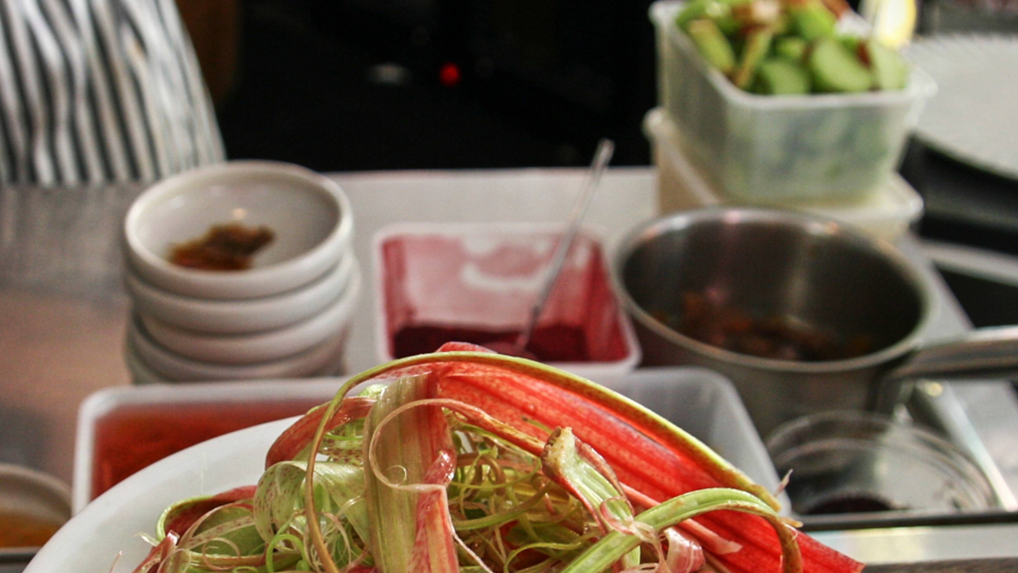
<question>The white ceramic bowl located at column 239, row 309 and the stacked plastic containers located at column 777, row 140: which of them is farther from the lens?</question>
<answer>The stacked plastic containers</answer>
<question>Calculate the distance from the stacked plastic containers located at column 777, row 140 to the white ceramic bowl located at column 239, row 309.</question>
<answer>About 33 centimeters</answer>
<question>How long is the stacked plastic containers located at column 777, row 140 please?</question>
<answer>About 15 centimeters</answer>
